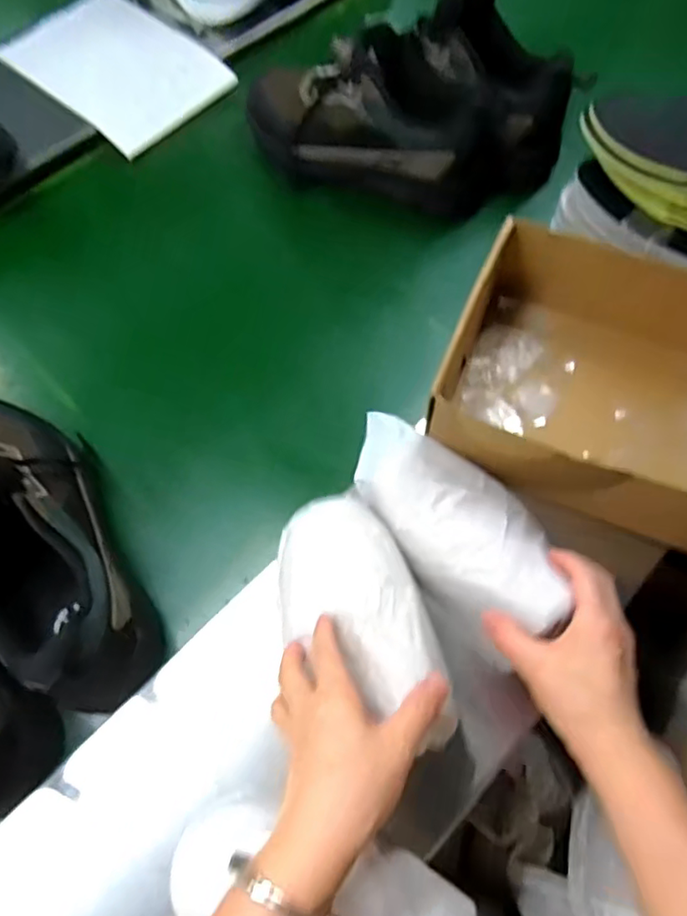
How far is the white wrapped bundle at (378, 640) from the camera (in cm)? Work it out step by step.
Edge pixels: (327, 496), (420, 754)
Real size across the line of sight ≈ 20.7 cm
Size in the image = √((420 − 327)² + (754 − 496)²) = 274 px
Focal length ≈ 590 px
Depth = focal length × real size ÷ size in the image = 590 × 20.7 ÷ 274 = 44.6 cm
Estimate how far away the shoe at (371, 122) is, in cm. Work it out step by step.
Edge pixels: (247, 117), (489, 117)
Real size across the line of sight ≈ 27.9 cm
Size in the image = 489 − 247 = 242 px
Depth = focal length × real size ÷ size in the image = 590 × 27.9 ÷ 242 = 68.0 cm
